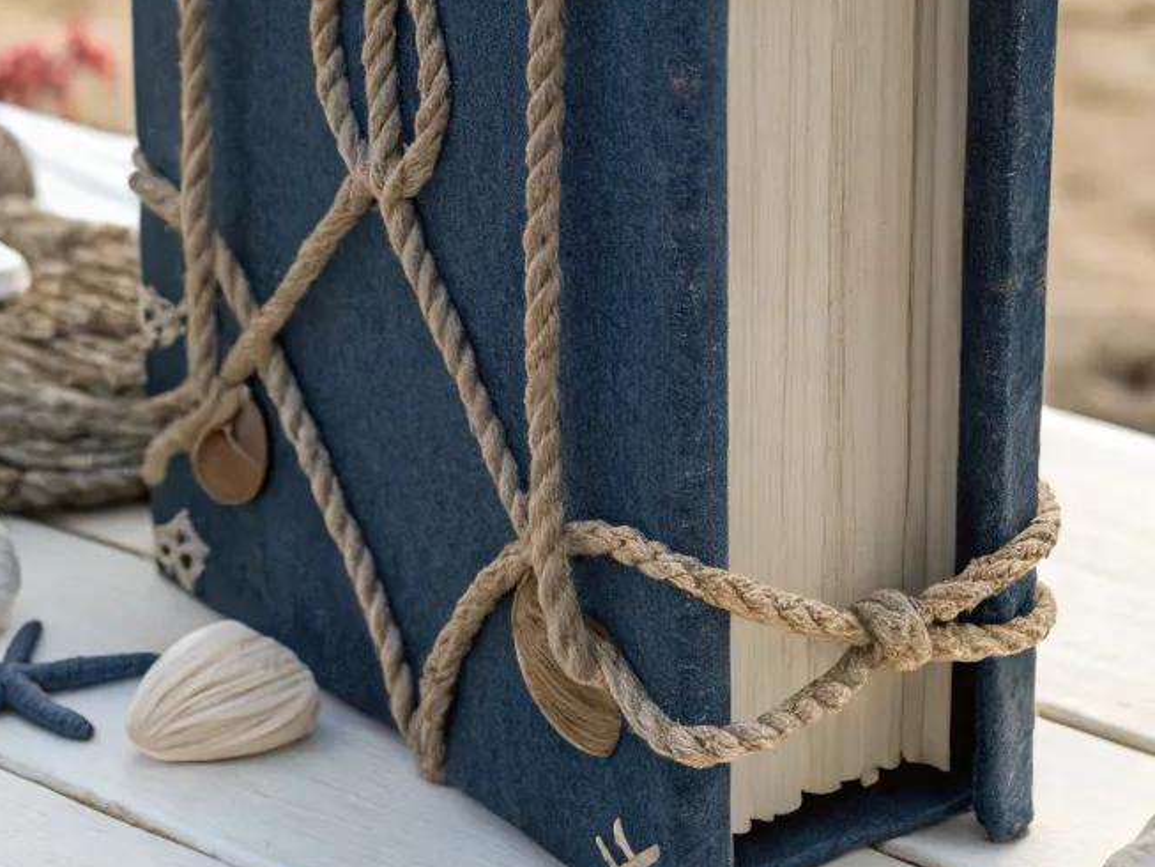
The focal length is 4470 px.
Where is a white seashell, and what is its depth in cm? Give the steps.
Position in the image: (221, 698)
Edges: (124, 721), (313, 680)
Span in pixels = sqrt((313 - 124)^2 + (721 - 680)^2) = 193 px
Real span: about 3.2 cm
Depth = focal length * real span / span in pixels = 4470 * 3.2 / 193 = 74.1 cm
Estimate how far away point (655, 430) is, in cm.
67.2
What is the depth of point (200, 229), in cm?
76.7
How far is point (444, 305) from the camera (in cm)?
71.1
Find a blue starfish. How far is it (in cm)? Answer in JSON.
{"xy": [9, 685], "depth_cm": 75.6}
